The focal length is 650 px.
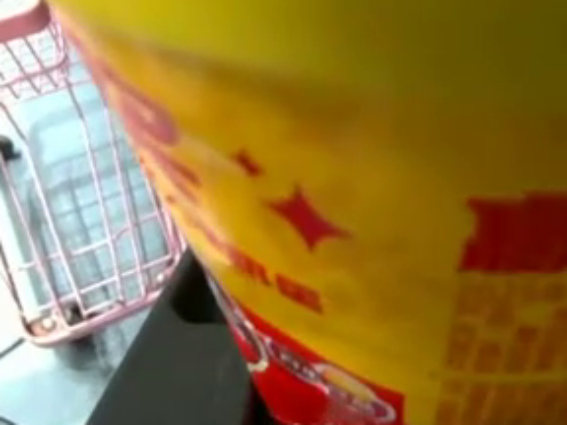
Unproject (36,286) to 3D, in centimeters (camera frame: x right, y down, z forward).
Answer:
(-45.1, 13.2, 126.6)

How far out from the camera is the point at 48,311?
124.3 cm

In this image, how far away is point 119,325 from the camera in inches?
47.56

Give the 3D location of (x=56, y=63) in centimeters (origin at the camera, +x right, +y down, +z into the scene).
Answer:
(-24.4, -16.3, 71.9)

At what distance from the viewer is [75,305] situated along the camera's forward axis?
4.102ft

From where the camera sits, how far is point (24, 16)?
63.1cm

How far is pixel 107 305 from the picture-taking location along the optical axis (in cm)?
124.4

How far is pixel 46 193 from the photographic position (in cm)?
138.9

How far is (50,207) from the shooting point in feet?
4.483

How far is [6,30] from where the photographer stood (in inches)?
24.74

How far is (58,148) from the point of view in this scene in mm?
1447
